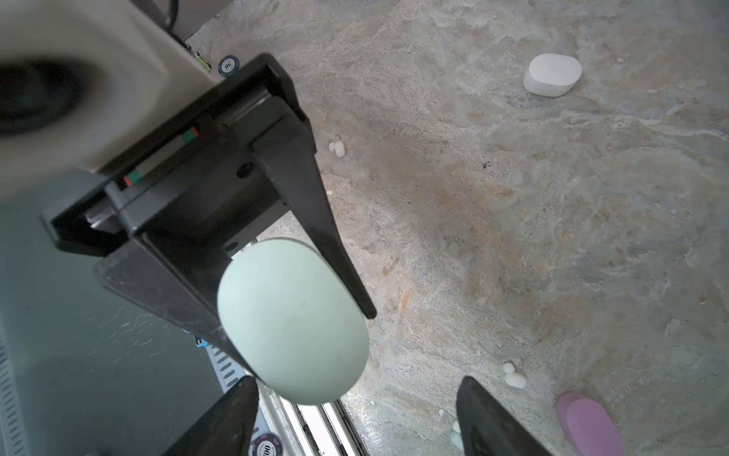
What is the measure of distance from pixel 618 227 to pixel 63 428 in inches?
32.19

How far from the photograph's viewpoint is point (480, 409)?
77mm

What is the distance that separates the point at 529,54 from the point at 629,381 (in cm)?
40.2

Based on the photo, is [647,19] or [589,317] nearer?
[589,317]

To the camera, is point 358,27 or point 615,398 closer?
point 615,398

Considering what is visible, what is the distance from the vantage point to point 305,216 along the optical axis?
9.9 cm

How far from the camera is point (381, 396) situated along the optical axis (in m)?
0.32

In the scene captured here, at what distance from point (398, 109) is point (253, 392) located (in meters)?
0.39

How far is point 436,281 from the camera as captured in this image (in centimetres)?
33.3

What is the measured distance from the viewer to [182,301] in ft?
0.33

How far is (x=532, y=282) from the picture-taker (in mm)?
312

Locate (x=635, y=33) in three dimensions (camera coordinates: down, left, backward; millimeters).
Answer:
(-258, -374, -339)

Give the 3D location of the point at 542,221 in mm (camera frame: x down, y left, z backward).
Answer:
(-24, -238, -321)

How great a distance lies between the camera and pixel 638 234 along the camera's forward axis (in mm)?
299

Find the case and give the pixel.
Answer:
[292,323]

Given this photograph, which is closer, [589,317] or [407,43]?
[589,317]

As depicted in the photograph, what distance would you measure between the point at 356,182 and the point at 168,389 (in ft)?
1.28

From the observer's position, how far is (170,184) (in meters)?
0.10
